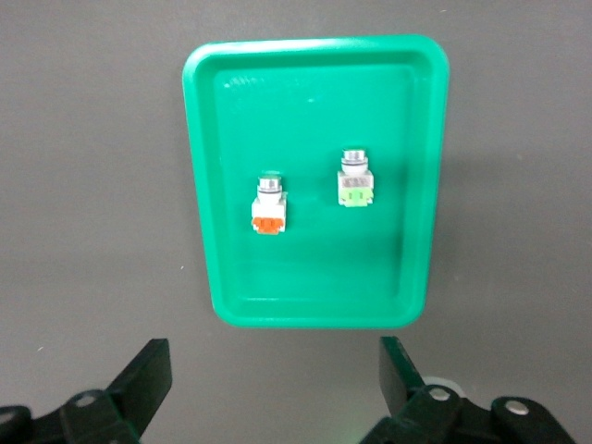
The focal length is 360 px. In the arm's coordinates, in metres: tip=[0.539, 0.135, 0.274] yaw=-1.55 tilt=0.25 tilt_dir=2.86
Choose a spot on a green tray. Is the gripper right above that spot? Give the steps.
Green tray: at (276, 106)
Where the gripper would land: (307, 202)
Error right in the picture ≈ -0.033 m
Error up in the picture ≈ 0.110 m
Picture right, in the arm's axes = (cos(yaw), sin(yaw)) = (cos(-1.55), sin(-1.55)) = (0.021, -1.000)
Picture up, in the arm's axes = (-sin(yaw), cos(yaw)) = (1.000, 0.021)
Move = error right × picture right + error up × picture up = -0.033 × (0.021, -1.000) + 0.110 × (1.000, 0.021) = (0.109, 0.035) m
Goal = tip + move = (0.539, 0.135) + (0.109, 0.035) = (0.648, 0.170) m
Length of the move = √(0.109² + 0.035²) = 0.114 m
Lined up (within 0.02 m)? 0.114 ≥ 0.02, so no
